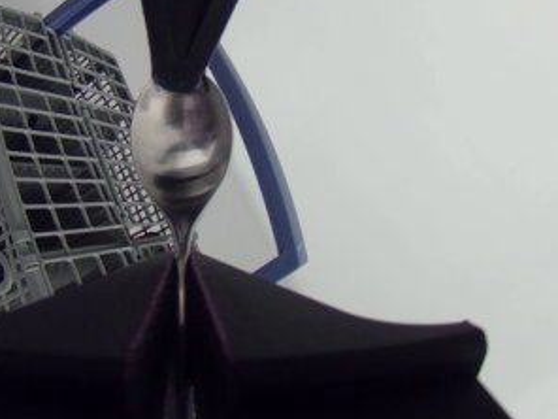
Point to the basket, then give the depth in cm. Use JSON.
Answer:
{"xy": [8, 153], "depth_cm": 17.2}

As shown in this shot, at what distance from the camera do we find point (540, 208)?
66.5 cm

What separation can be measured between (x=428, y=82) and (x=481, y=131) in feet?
0.42

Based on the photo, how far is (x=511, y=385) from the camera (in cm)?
68.8

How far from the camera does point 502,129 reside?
0.68 meters

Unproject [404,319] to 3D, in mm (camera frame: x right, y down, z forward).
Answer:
(234, 203, 746)

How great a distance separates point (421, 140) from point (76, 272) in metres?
0.65

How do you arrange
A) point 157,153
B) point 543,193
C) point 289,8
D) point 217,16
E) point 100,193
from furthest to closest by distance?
point 289,8
point 543,193
point 100,193
point 157,153
point 217,16

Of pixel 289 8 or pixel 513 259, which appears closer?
pixel 513 259

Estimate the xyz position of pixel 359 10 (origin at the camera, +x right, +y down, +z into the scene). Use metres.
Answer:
(0.163, -0.360, 0.730)

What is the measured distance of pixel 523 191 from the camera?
0.67 metres

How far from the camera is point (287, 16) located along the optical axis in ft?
2.52

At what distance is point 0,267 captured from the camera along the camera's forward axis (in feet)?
0.58

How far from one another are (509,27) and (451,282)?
0.46 m

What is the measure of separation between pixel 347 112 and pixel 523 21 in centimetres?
38.7

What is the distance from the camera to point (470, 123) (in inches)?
27.28

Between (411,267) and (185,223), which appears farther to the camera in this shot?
(411,267)

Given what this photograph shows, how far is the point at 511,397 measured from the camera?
2.257 feet
